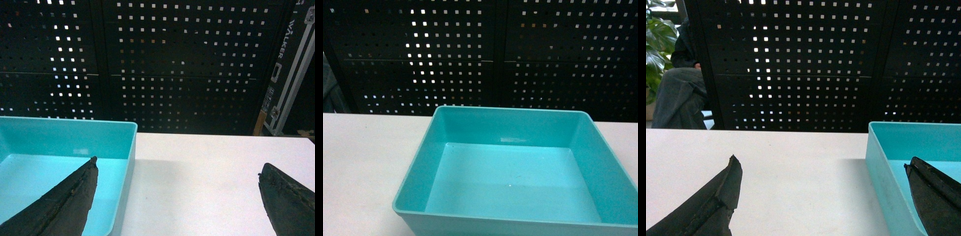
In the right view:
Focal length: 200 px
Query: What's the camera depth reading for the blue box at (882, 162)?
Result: 0.34 metres
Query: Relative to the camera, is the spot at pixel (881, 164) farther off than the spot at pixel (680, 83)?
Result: No
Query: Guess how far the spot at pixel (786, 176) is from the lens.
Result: 0.42 metres
